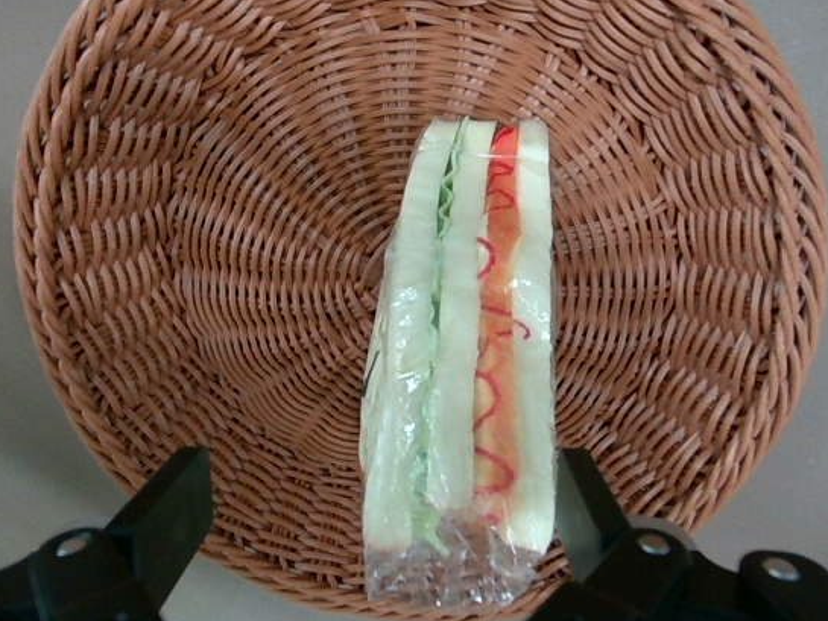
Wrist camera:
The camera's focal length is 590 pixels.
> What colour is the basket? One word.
Brown
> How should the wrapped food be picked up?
Grip it gently by its sides so that it isn't squashed and the wrapper doesn't tear.
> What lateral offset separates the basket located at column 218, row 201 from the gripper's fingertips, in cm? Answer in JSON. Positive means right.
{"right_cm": -7.9}
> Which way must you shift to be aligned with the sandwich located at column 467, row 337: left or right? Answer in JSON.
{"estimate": "right"}
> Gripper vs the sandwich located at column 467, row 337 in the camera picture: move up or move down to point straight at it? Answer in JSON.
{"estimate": "up"}
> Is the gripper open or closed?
It's open.
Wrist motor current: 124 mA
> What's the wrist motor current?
The wrist motor current is 124 mA.
